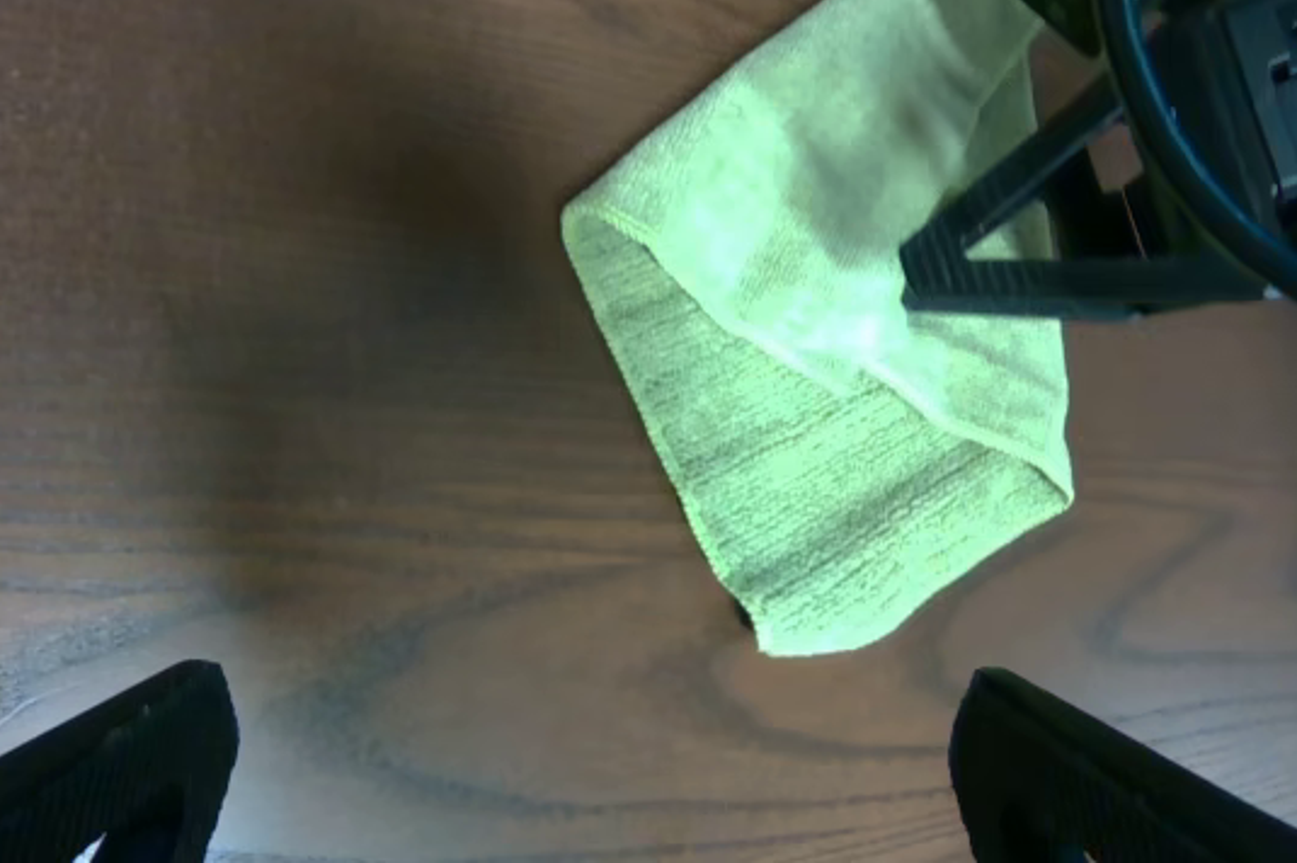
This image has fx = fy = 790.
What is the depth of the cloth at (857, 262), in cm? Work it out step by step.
Physical span ≈ 20.6 cm
Edge pixels: (760, 47), (990, 553)
Apparent span = √((990 - 760)² + (553 - 47)²) = 556 px
Distance = focal length × physical span / apparent span = 790 × 20.6 / 556 = 29.3 cm
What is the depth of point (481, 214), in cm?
24.0
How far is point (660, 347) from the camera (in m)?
0.26
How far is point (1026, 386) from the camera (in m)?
0.31
